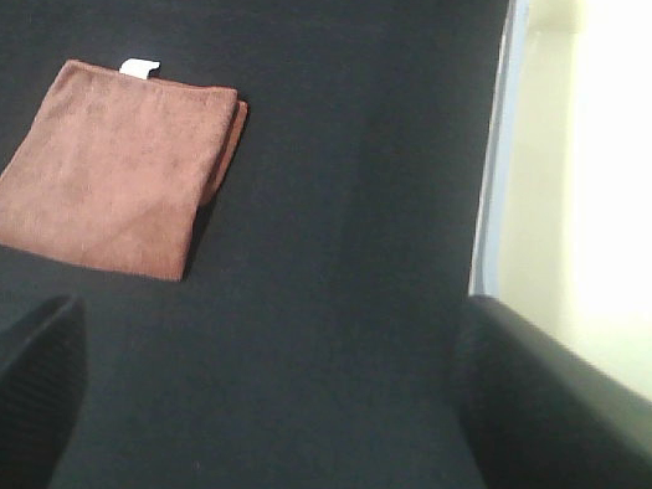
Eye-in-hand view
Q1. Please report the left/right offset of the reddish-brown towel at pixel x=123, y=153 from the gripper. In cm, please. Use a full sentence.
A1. The left/right displacement of the reddish-brown towel relative to the tool tip is 11.0 cm to the left.

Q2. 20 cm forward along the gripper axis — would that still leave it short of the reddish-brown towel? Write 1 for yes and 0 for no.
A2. 1

